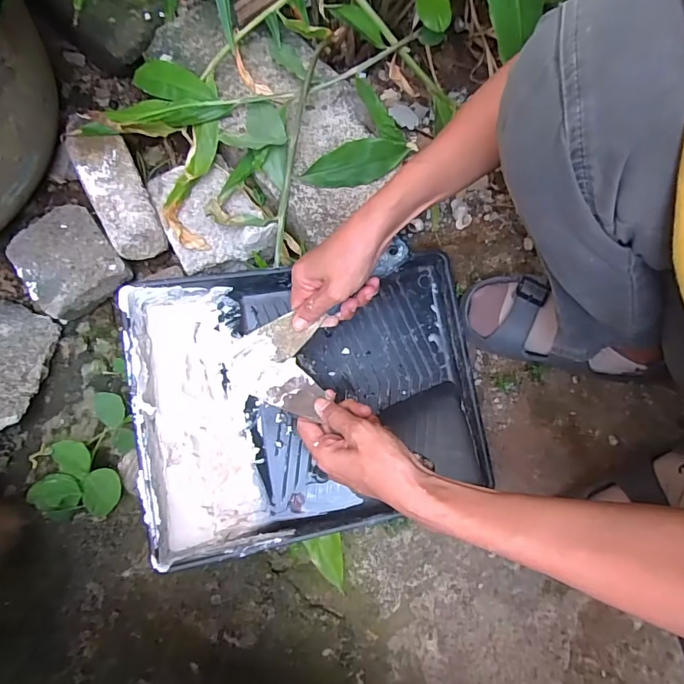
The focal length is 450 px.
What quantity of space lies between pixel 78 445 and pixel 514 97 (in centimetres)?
49.8

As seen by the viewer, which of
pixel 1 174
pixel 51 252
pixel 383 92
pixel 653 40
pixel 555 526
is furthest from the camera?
pixel 383 92

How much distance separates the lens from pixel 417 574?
49.7 centimetres

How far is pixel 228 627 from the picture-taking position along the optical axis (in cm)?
46.9

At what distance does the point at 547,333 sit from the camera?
0.52 metres

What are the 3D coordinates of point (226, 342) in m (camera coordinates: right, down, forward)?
(-0.133, 0.000, 0.517)

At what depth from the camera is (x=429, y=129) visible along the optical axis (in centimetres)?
60.6

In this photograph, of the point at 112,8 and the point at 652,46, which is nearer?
the point at 652,46

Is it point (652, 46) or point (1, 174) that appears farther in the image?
point (1, 174)

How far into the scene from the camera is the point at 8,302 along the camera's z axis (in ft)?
1.84

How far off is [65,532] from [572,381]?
0.61 m

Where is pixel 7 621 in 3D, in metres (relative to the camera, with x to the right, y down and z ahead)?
(-0.349, 0.291, 0.468)

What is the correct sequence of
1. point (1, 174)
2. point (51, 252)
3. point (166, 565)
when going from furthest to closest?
point (51, 252)
point (1, 174)
point (166, 565)

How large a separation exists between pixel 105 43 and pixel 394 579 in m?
0.74

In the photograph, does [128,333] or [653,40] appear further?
[128,333]

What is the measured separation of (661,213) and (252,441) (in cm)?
41.6

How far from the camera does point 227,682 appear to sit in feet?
1.49

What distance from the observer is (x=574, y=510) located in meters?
0.29

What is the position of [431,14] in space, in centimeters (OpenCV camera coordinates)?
(9.0, -32.6, 44.8)

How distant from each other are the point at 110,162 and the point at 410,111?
388 millimetres

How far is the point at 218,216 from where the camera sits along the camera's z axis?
515 mm

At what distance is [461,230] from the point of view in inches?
23.75

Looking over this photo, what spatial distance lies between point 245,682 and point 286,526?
160 millimetres
